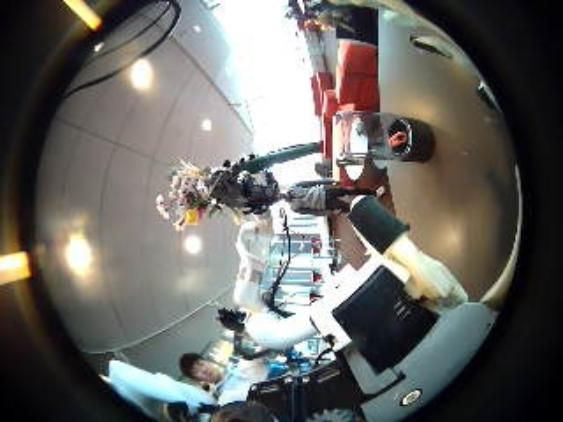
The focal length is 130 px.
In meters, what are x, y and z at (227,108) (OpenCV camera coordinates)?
(-1.376, -2.793, 3.030)

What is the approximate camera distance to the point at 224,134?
2.894 meters

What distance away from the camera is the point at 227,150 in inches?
119.35

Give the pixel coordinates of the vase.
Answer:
[398, 138]

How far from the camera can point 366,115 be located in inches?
8.50

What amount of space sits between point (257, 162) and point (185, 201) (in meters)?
0.232

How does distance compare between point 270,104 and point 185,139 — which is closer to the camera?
point 185,139

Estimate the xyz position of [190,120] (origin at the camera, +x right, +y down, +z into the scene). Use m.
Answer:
(-1.546, -1.572, 1.838)

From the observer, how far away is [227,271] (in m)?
2.642

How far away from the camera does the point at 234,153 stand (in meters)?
3.355

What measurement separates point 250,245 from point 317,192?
1.429 m

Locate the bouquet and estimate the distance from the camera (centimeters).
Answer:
(190, 190), 34.1 centimeters

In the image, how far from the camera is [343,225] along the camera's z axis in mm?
3797

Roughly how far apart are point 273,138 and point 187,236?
4.343 m

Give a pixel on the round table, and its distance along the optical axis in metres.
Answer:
(359, 138), 0.247 metres

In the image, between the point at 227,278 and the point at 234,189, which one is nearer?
the point at 234,189

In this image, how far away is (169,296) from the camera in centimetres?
124.8

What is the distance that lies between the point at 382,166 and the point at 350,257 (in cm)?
244.0

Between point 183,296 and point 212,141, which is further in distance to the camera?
point 212,141

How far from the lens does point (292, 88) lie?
3.458m
